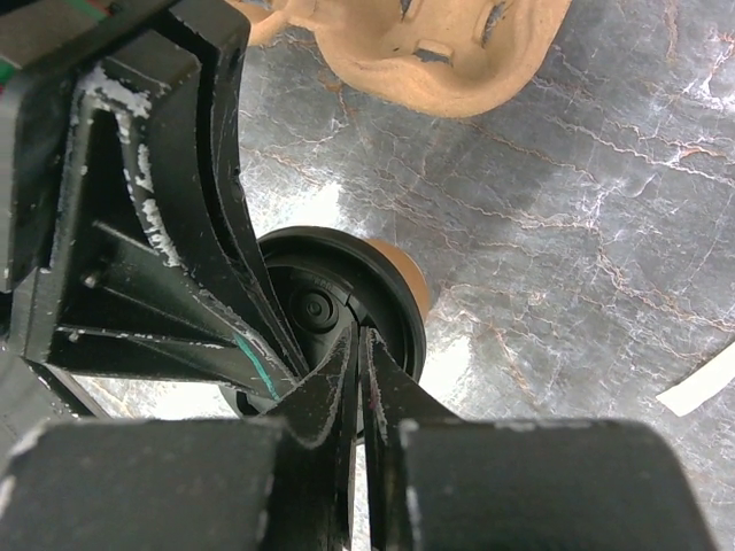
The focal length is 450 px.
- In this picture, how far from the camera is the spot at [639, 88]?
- 0.206 m.
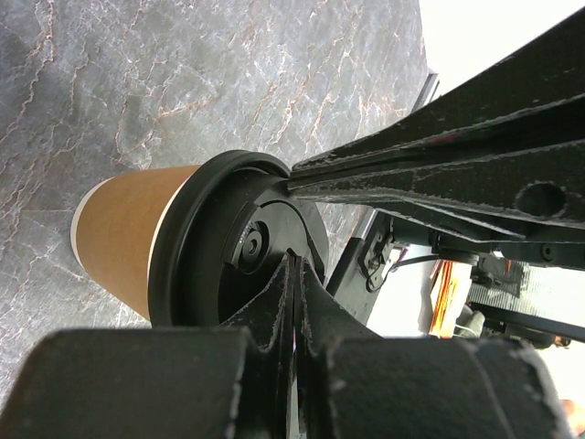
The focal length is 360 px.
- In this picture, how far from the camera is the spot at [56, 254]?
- 0.170 m.
